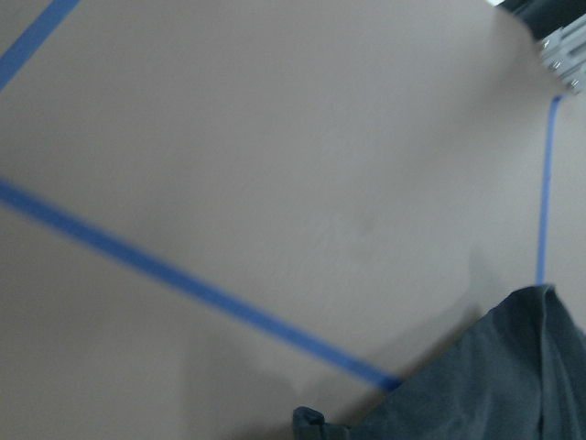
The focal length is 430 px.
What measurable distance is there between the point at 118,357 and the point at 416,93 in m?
0.249

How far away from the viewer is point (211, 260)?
20.6cm

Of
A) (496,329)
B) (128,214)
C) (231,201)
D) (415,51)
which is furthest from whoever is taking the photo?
(415,51)

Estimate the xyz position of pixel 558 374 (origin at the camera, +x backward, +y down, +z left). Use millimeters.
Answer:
(-288, 103, -180)

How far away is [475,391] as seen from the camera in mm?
253

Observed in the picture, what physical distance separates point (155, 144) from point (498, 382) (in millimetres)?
243

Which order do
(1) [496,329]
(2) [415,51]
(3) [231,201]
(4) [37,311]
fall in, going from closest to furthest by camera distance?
(4) [37,311] < (3) [231,201] < (1) [496,329] < (2) [415,51]

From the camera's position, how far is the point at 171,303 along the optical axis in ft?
0.635

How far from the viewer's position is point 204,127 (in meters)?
0.222

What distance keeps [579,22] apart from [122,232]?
47.9 cm

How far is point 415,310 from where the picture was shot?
252 mm

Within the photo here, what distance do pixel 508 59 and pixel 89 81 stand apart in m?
0.331

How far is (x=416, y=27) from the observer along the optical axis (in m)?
0.317

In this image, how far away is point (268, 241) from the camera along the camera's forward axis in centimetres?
22.2

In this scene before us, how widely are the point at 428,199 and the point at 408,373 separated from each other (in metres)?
0.111

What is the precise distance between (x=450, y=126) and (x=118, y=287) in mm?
245

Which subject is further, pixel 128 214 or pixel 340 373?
pixel 340 373

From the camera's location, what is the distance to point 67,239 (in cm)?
18.1

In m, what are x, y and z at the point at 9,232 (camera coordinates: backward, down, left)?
(-0.172, 0.004, 0.115)

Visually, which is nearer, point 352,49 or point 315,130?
point 315,130

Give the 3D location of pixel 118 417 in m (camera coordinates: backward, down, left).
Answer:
(-0.175, 0.080, 0.072)

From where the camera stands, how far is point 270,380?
205mm

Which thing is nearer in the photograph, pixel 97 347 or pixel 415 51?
pixel 97 347
